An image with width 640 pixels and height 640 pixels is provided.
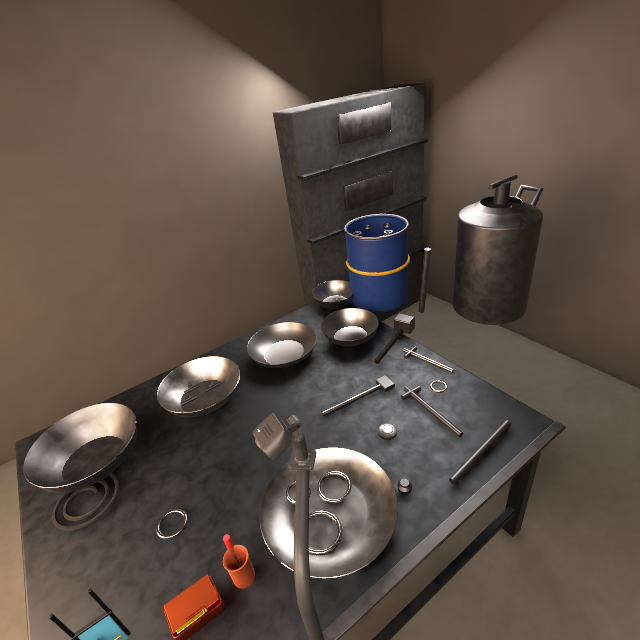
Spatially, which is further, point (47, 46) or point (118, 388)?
point (118, 388)

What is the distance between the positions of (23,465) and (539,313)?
10.819 ft

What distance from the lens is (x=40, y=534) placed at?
152.4 cm

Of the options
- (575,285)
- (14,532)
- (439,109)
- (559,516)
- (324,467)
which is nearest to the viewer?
(324,467)

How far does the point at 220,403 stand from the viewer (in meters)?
1.87

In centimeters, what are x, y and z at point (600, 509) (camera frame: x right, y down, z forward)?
(144.9, 97.9, 211.8)

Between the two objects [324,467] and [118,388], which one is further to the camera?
[118,388]

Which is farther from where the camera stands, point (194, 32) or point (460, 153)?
point (460, 153)

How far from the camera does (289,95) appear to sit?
3034 mm

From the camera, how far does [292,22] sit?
284.4 cm

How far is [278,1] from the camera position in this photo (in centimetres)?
274.0

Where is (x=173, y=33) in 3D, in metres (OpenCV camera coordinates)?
(-0.883, -1.728, 2.473)

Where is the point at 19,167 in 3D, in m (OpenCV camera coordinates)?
(-1.688, -0.856, 2.303)

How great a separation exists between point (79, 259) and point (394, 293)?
202.6 cm

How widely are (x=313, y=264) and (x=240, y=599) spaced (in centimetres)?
220.4

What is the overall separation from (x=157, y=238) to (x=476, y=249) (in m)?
2.11

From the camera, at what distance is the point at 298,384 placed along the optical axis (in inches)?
80.22

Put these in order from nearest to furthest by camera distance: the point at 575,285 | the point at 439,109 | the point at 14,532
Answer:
the point at 14,532
the point at 575,285
the point at 439,109

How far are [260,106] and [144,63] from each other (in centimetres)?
79.4

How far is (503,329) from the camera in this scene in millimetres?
3458

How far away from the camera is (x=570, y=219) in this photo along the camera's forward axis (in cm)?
266.9

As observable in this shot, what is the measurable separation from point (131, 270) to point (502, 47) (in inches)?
111.74

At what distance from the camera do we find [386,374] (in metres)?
2.02
